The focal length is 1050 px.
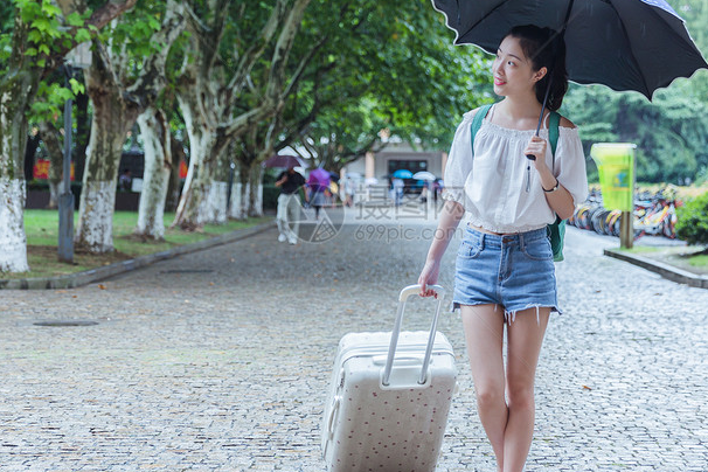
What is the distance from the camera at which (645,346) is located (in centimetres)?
871

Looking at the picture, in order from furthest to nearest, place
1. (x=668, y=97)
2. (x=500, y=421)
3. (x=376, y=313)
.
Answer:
(x=668, y=97), (x=376, y=313), (x=500, y=421)

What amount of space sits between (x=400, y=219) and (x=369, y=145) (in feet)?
45.6

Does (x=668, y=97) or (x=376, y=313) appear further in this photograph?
(x=668, y=97)

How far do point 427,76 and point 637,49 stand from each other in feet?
72.1

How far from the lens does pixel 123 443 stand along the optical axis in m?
5.21

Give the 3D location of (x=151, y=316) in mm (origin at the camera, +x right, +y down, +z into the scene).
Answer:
(-2026, 800, 10603)

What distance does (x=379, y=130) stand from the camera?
55.2 m

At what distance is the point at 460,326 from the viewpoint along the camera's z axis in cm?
971

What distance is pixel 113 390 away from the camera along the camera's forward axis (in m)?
6.57

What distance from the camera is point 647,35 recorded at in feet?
13.8

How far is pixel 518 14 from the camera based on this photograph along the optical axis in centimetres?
435

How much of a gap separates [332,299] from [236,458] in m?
7.26

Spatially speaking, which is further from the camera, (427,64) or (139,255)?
(427,64)

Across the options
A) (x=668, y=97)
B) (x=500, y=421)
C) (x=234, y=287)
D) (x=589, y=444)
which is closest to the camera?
(x=500, y=421)

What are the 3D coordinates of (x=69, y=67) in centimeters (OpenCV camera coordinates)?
(-477, -284, 1774)

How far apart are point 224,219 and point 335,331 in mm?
20737

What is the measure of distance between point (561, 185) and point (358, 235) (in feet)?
79.9

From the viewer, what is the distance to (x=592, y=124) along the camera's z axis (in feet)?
180

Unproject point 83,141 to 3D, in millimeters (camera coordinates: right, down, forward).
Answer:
(-9511, -3311, 37211)

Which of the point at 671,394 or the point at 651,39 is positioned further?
the point at 671,394

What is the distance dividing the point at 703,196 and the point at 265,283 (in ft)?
26.7

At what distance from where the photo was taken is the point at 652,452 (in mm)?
5114
